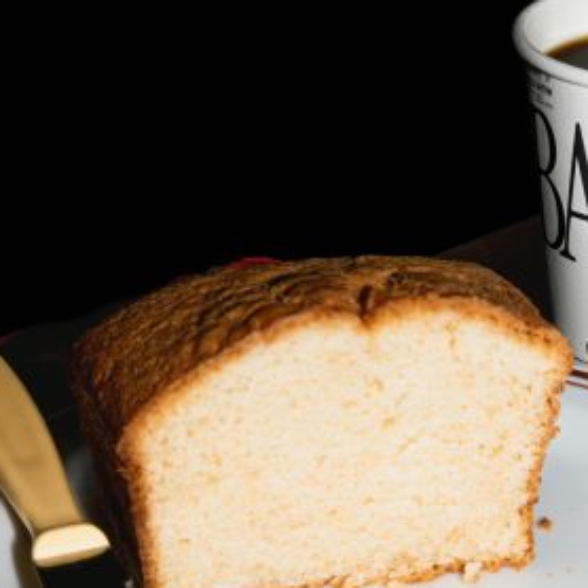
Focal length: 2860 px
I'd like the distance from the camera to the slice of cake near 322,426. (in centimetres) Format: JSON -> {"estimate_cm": 65.4}
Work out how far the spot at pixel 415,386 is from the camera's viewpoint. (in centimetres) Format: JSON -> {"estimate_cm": 65.3}
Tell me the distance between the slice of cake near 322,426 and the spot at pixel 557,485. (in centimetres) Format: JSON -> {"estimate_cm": 6.6}
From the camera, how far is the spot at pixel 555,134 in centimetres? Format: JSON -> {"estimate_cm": 68.8}
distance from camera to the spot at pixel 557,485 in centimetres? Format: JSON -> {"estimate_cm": 68.7}
